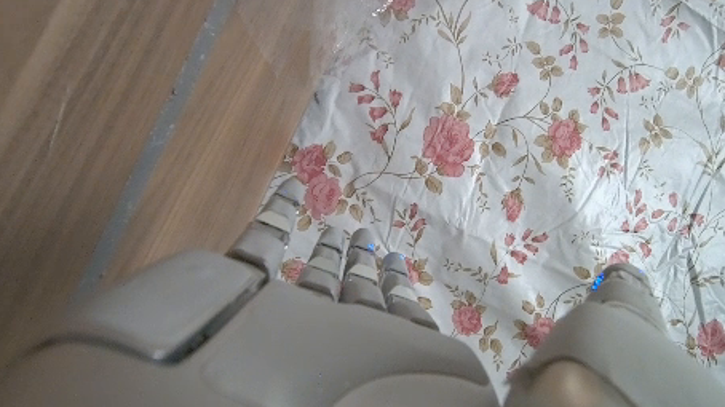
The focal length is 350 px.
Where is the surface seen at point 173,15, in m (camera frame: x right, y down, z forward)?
(-0.098, -0.092, 0.206)

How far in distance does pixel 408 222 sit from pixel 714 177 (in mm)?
507

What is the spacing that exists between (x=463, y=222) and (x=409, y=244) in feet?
0.29

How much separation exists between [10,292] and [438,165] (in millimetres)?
445

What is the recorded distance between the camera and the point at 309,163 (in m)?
0.54

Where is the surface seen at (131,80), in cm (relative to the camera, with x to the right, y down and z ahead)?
(-11.5, -5.7, 20.0)

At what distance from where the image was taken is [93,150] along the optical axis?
19.7 centimetres

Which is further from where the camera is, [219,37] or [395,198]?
[395,198]

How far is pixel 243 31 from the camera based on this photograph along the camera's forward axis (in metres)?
0.28

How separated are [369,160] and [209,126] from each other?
27.5 centimetres

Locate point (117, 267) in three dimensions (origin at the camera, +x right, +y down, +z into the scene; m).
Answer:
(-0.161, 0.040, 0.258)

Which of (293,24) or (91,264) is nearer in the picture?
(91,264)

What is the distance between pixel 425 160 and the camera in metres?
0.52

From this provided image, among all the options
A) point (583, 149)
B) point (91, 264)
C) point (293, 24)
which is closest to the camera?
point (91, 264)

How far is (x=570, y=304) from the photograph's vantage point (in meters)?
0.52

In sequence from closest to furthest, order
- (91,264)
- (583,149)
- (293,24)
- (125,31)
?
(125,31) < (91,264) < (293,24) < (583,149)

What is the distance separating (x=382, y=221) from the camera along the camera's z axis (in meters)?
0.53

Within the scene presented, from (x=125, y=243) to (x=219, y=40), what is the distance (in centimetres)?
13.8

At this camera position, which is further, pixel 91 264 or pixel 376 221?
pixel 376 221

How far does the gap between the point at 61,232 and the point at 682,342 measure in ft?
2.55

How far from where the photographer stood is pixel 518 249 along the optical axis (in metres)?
0.52

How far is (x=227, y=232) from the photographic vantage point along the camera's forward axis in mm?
424

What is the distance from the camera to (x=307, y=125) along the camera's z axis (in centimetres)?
53.4
